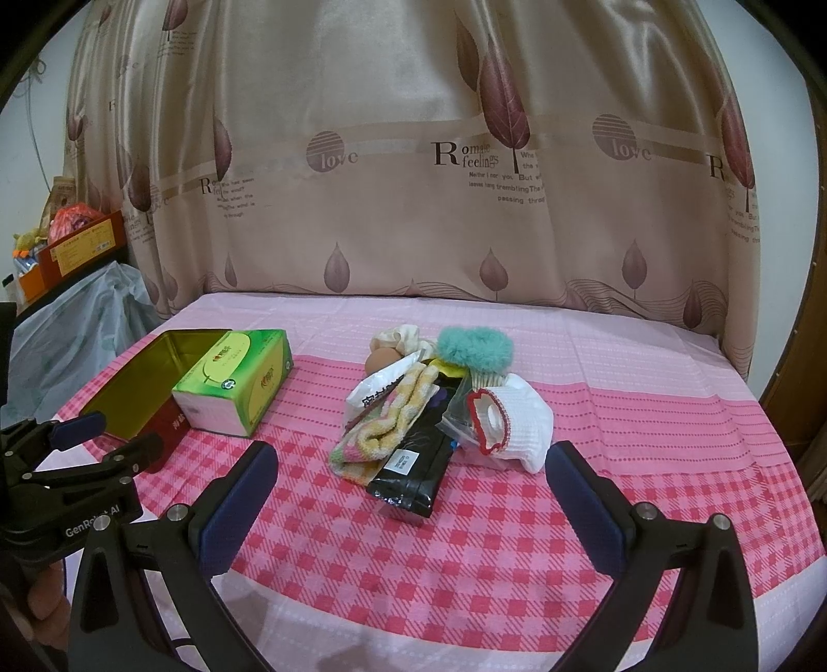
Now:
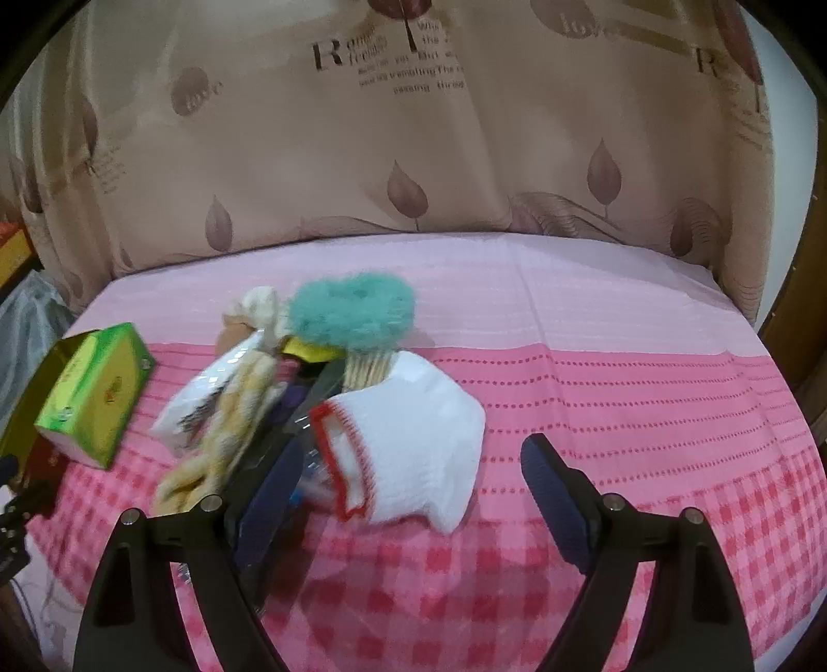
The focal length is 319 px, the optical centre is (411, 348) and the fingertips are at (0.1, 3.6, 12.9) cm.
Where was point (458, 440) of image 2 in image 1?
[543, 420]
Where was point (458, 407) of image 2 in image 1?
[542, 405]
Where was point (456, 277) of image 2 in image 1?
[527, 337]
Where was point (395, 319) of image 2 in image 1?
[505, 355]
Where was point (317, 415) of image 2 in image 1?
[471, 398]
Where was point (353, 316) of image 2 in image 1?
[484, 350]
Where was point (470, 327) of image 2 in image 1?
[537, 370]
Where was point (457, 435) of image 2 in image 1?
[543, 418]
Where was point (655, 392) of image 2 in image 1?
[656, 416]
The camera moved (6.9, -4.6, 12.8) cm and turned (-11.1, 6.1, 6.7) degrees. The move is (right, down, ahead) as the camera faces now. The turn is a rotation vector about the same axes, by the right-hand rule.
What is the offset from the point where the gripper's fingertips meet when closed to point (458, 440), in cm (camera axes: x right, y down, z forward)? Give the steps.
Match in image 1: (543, 420)
Lens distortion: small
Without the rotation = (543, 420) rotated by (11.1, -6.1, -6.7) degrees = (506, 343)
Parallax in y = 343 - 440 = -97 px
Pixels from centre = 343 - 348 = -5 px
Depth = (focal length × move down - pixels from centre × move ahead) / parallax = (319 × (-4.6) - (-5) × 12.8) / (-97) = (-1467.4 - (-64)) / (-97) = -1403.4 / (-97) = 14.5 cm
Right of the camera = (x - centre x) × depth / focal length = (458 - 411) × 14.5 / 319 = 2.1 cm
Down from the camera = (y - centre y) × depth / focal length = (440 - 348) × 14.5 / 319 = 4.2 cm
From the fingertips = (right, down, depth) - fingertips = (2.1, 4.2, 14.5) - (0.1, 3.6, 12.9) = (2.0, 0.6, 1.6) cm
Would closing now pinch that exact spot? maybe
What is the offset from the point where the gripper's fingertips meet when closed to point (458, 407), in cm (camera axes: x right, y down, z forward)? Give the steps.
Match in image 1: (542, 405)
Lens distortion: small
Without the rotation = (542, 405) rotated by (11.1, -6.1, -6.7) degrees = (505, 329)
Parallax in y = 329 - 407 = -78 px
Pixels from centre = 329 - 348 = -19 px
Depth = (focal length × move down - pixels from centre × move ahead) / parallax = (319 × (-4.6) - (-19) × 12.8) / (-78) = (-1467.4 - (-243.2)) / (-78) = -1224.2 / (-78) = 15.7 cm
Right of the camera = (x - centre x) × depth / focal length = (458 - 411) × 15.7 / 319 = 2.3 cm
Down from the camera = (y - centre y) × depth / focal length = (407 - 348) × 15.7 / 319 = 2.9 cm
From the fingertips = (right, down, depth) - fingertips = (2.3, 2.9, 15.7) - (0.1, 3.6, 12.9) = (2.2, -0.7, 2.8) cm
Would closing now pinch that exact spot? no
